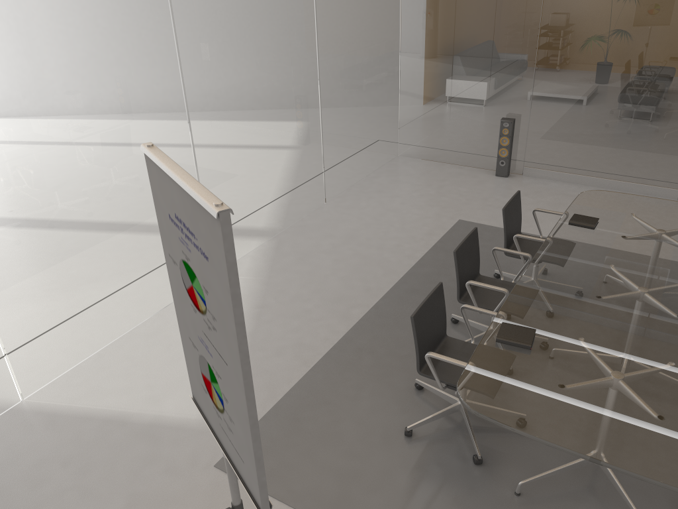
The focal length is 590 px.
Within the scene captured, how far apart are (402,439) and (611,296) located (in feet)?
4.93

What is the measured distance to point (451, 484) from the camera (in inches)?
126

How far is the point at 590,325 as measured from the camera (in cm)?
324

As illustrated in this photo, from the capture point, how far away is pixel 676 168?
20.8 feet

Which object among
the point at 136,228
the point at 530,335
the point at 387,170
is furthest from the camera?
the point at 387,170

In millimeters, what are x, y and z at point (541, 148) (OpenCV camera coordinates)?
(2414, -1268, 7008)

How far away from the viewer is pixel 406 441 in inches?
138

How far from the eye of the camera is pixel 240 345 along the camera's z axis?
5.17ft

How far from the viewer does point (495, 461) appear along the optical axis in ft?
10.9

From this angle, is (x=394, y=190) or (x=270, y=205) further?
(x=394, y=190)

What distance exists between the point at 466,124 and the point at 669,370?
16.5ft

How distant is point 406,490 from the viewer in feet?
10.4

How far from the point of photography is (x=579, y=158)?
6828 mm

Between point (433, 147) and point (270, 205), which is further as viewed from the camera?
point (433, 147)

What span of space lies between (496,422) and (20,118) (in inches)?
125

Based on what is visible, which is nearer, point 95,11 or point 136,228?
point 95,11

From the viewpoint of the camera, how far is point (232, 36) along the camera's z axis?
4866mm

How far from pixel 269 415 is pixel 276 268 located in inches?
75.9

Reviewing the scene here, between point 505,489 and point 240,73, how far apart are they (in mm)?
3816

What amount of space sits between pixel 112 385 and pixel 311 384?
138cm

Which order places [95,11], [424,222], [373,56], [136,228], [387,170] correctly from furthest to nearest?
[387,170]
[373,56]
[424,222]
[136,228]
[95,11]

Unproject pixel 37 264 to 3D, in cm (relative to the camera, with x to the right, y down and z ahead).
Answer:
(-196, 7, 381)

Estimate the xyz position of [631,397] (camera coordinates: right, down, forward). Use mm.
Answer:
(1356, 665, 2724)
